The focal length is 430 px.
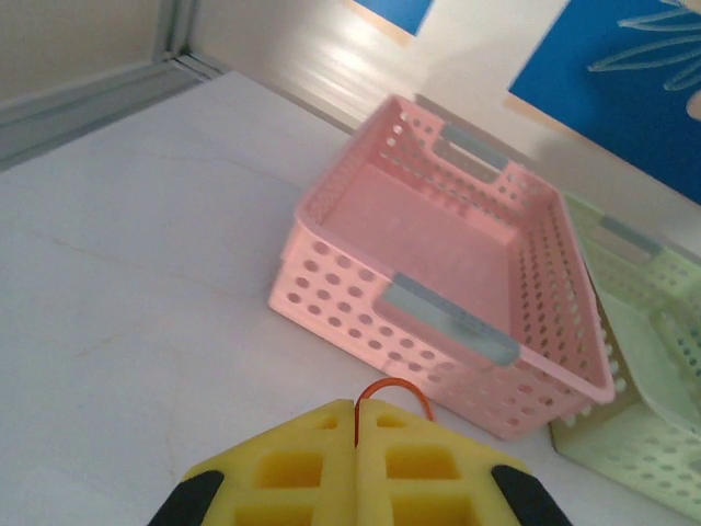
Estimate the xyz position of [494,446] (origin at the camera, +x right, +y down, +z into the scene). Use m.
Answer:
(0.095, 0.122, 0.284)

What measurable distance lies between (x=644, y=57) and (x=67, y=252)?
55.4 centimetres

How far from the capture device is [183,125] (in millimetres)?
390

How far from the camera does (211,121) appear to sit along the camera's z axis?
417 millimetres

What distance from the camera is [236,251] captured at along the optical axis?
30.8 centimetres

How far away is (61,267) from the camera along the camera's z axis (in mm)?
241

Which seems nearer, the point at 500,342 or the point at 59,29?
the point at 500,342

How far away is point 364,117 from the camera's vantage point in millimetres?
556

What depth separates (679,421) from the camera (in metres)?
0.247

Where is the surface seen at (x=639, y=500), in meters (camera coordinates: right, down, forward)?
(0.206, 0.170, 0.305)

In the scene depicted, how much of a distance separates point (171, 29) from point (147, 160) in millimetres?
284

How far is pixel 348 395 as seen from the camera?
26.4 centimetres

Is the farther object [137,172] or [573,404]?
[137,172]

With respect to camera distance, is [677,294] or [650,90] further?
[677,294]

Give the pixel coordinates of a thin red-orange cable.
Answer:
[395, 380]

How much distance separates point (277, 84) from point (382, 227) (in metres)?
0.281

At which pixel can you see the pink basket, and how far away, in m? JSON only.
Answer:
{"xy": [438, 274], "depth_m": 0.393}

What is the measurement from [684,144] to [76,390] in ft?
2.004

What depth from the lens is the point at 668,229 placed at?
53.8 centimetres
